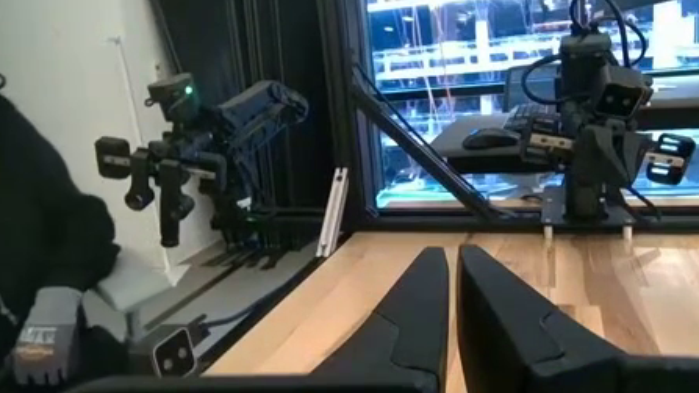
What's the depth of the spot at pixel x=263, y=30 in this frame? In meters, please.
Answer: 2.86 m
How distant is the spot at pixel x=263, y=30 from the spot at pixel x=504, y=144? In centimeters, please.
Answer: 214 cm
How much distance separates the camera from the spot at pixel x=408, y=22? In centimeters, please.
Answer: 348 cm
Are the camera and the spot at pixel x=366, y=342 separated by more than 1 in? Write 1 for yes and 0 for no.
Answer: 1
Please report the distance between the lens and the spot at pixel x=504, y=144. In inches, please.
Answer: 41 in
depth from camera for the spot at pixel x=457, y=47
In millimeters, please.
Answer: 3411 mm
